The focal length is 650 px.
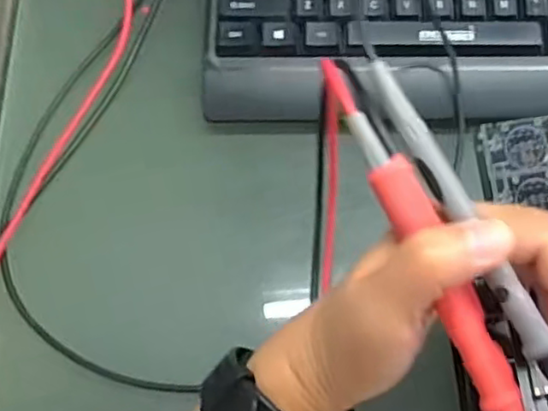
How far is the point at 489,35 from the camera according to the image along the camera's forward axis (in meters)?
0.363

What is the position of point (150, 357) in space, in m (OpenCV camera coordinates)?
(-0.078, 0.100, 0.453)

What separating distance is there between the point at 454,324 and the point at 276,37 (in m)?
0.222

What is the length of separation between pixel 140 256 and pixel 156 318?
4.2cm

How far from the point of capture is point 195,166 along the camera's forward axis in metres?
0.453

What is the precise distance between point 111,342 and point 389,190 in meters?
0.284

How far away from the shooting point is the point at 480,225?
19.9 cm

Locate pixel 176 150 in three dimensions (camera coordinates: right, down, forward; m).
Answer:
(-0.061, -0.036, 0.449)

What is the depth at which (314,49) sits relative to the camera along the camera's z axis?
375 millimetres

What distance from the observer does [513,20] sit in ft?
1.197

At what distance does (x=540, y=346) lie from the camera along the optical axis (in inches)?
8.00

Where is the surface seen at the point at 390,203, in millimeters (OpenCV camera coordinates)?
(39, -1, 216)

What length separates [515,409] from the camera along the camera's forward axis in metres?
0.214

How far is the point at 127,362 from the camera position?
0.448 meters

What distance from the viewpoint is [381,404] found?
1.038 feet
